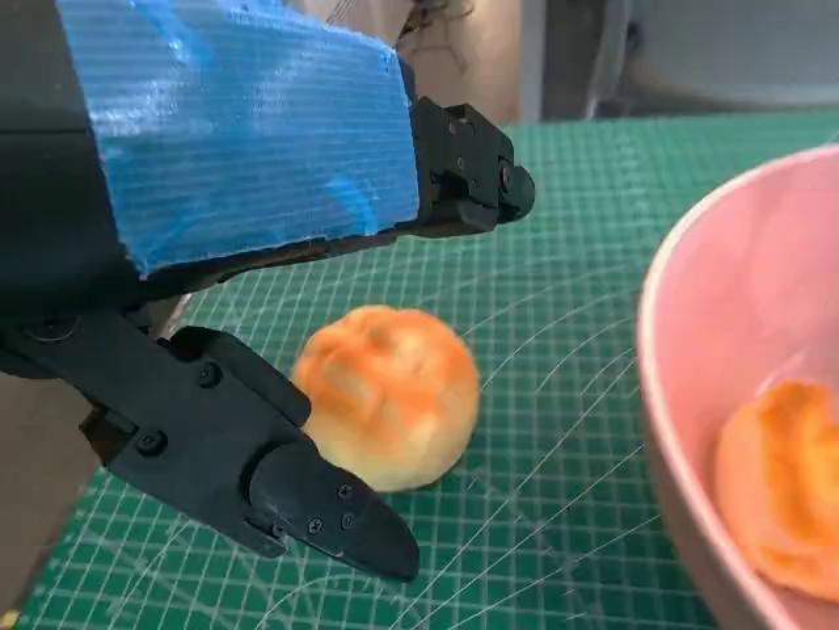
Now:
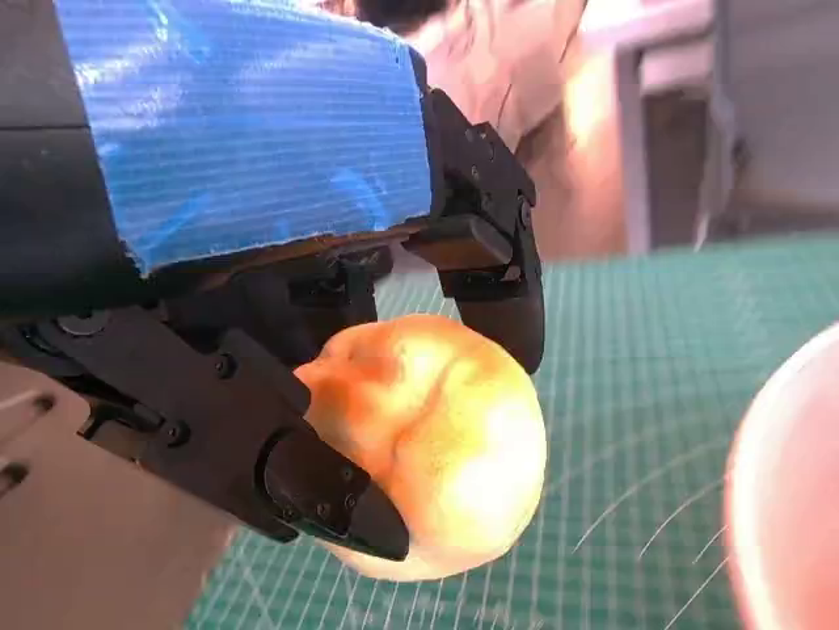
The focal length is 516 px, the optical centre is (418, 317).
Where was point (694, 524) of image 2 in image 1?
[578, 362]
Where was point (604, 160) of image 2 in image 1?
[502, 32]
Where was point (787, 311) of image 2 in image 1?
[667, 180]
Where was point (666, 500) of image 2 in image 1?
[556, 344]
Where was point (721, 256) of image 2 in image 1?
[616, 127]
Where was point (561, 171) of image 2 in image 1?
[458, 39]
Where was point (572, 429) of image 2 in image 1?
[474, 285]
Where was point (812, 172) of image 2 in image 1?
[692, 59]
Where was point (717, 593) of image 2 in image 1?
[593, 415]
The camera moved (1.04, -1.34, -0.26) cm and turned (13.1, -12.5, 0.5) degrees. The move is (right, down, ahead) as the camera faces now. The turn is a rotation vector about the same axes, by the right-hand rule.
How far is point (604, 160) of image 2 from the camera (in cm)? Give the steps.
Same point in image 1: (502, 32)
Lens distortion: small
Corrected for the turn = (502, 32) rotated by (-13.1, 12.5, -0.5) degrees = (608, 159)
Disparity in x = 608 − 604 = 4 px, too small to triangulate
Depth by eye ≈ 219.5 cm
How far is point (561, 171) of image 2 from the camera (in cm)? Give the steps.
Same point in image 1: (458, 39)
Lens distortion: small
Corrected for the turn = (458, 39) rotated by (-13.1, 12.5, -0.5) degrees = (565, 169)
Disparity in x = 565 − 561 = 4 px, too small to triangulate
Depth by eye ≈ 223.1 cm
